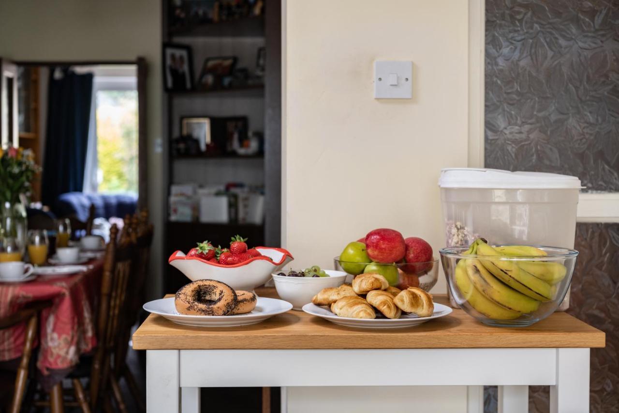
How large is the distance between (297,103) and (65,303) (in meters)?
1.25

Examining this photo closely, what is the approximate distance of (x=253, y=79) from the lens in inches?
166

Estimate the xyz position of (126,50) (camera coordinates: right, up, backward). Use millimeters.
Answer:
(-1439, 1232, -5109)

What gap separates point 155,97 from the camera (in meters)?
5.04

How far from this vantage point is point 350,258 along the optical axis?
1278 millimetres

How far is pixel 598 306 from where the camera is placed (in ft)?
5.23

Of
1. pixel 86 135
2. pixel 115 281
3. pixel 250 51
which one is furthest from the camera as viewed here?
pixel 86 135

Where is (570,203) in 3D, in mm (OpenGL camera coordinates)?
(511, 6, -1270)

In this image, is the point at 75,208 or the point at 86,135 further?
the point at 86,135

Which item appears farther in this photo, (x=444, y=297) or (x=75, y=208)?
(x=75, y=208)

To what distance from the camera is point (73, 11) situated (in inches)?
201

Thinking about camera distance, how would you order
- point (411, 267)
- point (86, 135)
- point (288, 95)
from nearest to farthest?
point (411, 267)
point (288, 95)
point (86, 135)

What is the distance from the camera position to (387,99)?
1.56 meters

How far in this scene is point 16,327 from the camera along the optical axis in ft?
7.63

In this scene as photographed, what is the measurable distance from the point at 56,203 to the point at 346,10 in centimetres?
586

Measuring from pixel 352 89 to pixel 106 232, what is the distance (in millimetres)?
5756

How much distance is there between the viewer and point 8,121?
5926 millimetres

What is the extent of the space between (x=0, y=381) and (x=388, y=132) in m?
1.54

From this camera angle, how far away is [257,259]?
1.22 metres

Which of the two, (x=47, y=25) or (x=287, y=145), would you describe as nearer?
(x=287, y=145)

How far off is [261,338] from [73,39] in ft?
15.5

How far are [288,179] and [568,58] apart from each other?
29.1 inches

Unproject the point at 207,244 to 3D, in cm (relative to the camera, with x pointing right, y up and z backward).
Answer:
(-20, -7, -125)
